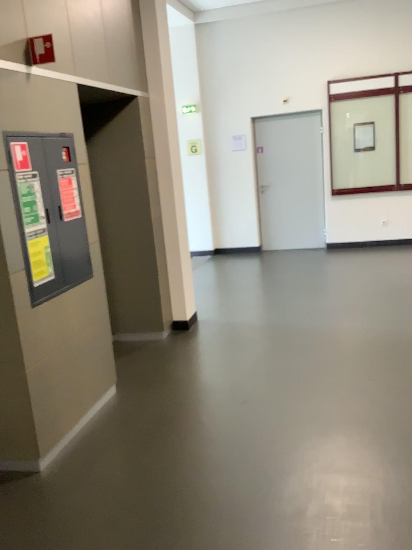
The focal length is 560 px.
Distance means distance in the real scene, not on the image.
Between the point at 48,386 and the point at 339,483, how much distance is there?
63.4 inches

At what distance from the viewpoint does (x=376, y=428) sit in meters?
3.15

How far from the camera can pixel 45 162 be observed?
10.4ft

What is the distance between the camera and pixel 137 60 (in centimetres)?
459

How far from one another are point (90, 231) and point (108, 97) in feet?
4.16

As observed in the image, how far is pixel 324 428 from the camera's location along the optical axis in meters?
3.21

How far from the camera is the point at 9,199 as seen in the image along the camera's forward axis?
2.81 meters

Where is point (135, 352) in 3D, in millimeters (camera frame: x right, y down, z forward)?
(-601, 652, 4751)

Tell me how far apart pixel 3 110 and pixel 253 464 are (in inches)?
85.7

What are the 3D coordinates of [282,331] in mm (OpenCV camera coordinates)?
(664, 491, 4944)

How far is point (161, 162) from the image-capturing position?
16.1 feet

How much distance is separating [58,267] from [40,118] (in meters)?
0.84

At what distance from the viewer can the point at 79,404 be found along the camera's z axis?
3.46 metres

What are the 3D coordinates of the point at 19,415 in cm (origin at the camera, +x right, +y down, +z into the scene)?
(-98, 74, 295)

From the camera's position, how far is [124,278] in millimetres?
4943

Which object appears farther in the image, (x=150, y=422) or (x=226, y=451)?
(x=150, y=422)

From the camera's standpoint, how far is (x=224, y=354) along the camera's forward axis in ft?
14.8

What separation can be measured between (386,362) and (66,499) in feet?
8.00

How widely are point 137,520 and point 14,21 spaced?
2518mm
